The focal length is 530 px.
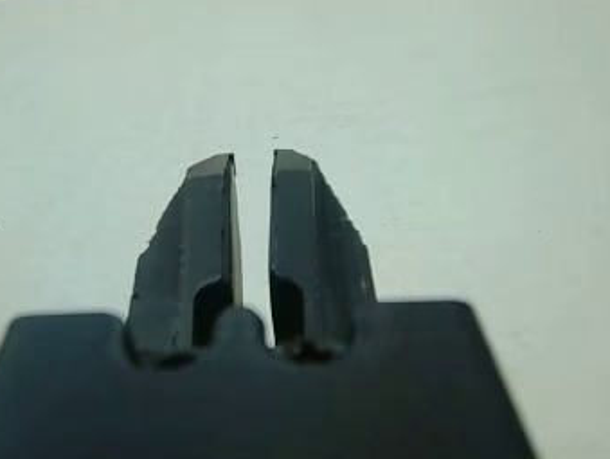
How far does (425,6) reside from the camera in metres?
0.44

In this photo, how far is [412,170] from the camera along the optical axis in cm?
25.1

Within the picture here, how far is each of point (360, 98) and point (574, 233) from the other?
0.15 m

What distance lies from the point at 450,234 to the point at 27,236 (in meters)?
0.18

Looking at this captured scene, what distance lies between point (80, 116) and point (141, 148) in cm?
7.0

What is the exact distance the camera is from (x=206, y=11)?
1.565 feet

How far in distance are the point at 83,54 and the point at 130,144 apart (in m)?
0.17

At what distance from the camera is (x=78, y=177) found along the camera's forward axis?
10.36 inches

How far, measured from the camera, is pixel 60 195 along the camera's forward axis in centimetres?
25.2

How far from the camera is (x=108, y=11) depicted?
502 millimetres

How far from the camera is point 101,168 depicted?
0.882 ft

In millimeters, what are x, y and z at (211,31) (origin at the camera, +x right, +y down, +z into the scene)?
(-78, -166, 431)

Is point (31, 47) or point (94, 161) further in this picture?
point (31, 47)

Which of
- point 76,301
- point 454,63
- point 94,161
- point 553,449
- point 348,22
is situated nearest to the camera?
point 553,449

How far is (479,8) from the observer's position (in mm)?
426

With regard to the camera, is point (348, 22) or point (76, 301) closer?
point (76, 301)

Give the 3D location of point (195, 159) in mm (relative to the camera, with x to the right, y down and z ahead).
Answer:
(-57, -36, 270)

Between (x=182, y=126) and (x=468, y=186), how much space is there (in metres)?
0.16

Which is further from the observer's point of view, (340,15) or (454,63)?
(340,15)

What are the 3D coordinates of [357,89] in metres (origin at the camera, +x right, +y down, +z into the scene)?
(0.032, -0.086, 0.324)

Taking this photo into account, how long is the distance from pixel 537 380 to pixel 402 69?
232mm

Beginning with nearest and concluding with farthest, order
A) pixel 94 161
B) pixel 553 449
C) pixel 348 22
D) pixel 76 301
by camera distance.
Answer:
pixel 553 449 → pixel 76 301 → pixel 94 161 → pixel 348 22

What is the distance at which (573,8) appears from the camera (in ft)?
1.34
